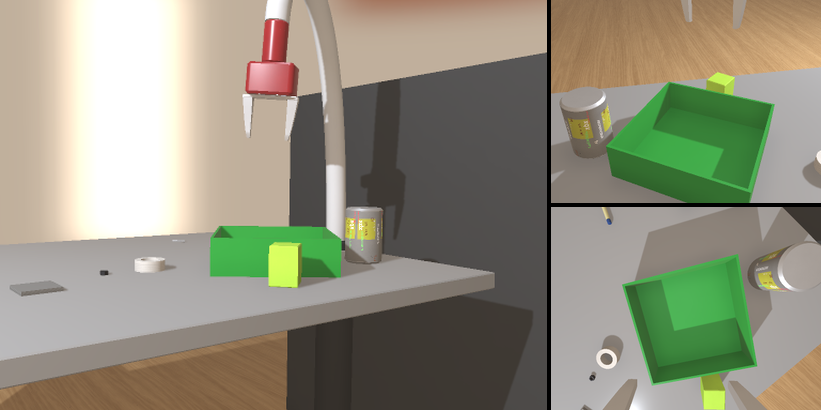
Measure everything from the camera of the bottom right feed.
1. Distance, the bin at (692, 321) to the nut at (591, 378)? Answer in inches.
roughly 12 inches
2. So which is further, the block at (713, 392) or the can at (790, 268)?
The block is deeper.
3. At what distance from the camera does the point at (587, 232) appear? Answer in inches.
12 inches from the camera.
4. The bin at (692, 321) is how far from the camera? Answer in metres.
I'd say 0.34 metres.
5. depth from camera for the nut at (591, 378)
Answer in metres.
0.36 metres from the camera.
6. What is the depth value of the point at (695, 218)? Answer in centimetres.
Roughly 31 centimetres.
